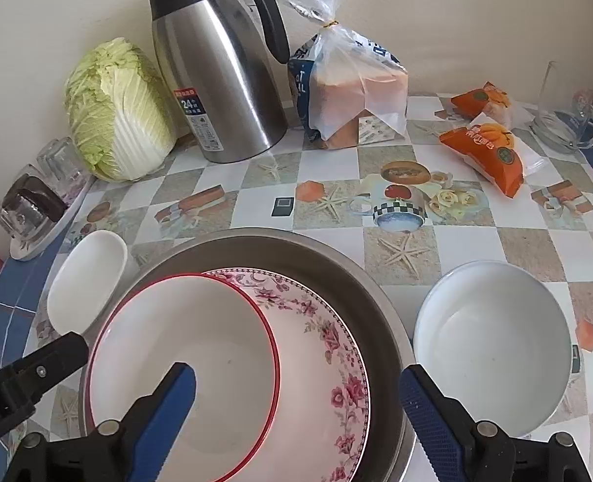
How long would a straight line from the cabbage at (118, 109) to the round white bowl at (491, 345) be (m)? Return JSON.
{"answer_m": 0.449}
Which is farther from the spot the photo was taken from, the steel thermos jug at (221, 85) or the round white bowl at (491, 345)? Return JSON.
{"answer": "steel thermos jug"}
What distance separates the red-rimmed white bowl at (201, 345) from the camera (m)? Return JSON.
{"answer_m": 0.192}
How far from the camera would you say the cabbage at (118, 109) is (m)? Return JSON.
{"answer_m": 0.301}
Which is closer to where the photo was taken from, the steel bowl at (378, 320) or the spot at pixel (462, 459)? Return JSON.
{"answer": "spot at pixel (462, 459)"}
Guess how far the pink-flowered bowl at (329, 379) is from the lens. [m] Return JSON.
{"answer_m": 0.167}
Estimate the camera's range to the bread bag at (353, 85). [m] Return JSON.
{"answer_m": 0.265}
